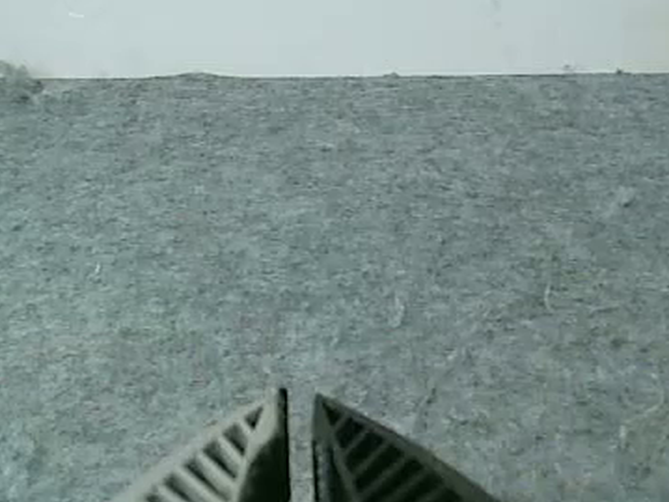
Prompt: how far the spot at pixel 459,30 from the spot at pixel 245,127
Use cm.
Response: Approx. 12.3 cm

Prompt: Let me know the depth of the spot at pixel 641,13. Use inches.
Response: Approx. 16.3 in

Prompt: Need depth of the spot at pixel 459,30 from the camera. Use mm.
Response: Approx. 425 mm

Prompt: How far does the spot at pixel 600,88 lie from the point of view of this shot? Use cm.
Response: Approx. 40.5 cm

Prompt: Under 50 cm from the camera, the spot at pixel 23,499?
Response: Yes

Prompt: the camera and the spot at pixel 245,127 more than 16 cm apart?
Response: Yes

